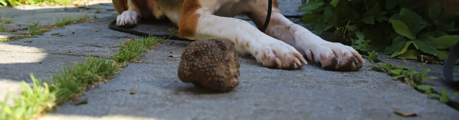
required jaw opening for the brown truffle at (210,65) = 6.7 cm
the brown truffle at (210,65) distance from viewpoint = 45.6 cm
